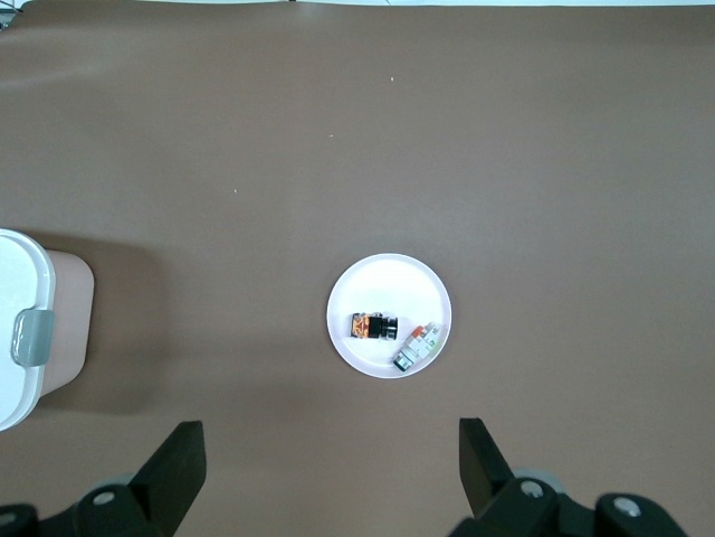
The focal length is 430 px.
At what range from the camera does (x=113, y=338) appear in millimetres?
647

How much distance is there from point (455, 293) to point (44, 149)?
0.66 metres

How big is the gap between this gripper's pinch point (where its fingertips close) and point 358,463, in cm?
54.1

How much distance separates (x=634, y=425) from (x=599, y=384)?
0.08 meters

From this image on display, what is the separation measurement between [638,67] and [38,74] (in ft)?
3.02

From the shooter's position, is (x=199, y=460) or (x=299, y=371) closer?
(x=199, y=460)

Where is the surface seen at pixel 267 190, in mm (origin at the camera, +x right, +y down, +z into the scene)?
(-140, -120, 654)

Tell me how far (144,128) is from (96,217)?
0.15 m

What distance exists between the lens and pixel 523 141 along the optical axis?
662mm

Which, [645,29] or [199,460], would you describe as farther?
[645,29]

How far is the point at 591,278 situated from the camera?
66.2 cm

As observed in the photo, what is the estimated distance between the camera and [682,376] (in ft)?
2.18

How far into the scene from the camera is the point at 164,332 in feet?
2.13

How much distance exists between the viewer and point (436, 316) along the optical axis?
65.4 centimetres

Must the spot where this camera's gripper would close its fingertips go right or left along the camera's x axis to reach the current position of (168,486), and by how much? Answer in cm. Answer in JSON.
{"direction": "left", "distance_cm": 4.3}

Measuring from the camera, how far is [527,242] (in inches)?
26.02

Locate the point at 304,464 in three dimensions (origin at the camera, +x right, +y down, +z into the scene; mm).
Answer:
(-84, 294, 651)

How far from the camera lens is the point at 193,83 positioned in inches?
25.70

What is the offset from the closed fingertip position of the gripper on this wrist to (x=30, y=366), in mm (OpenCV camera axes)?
(-366, 50, 326)

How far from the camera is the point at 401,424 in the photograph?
0.66 meters

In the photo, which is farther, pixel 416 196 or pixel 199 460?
pixel 416 196

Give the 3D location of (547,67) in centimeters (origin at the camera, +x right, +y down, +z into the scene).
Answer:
(29.1, -31.3, 66.4)

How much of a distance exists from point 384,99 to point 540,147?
25.0 centimetres

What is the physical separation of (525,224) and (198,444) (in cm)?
61.5

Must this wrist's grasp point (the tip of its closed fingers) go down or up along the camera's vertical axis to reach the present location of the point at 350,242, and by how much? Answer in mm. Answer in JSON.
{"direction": "up", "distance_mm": 102}
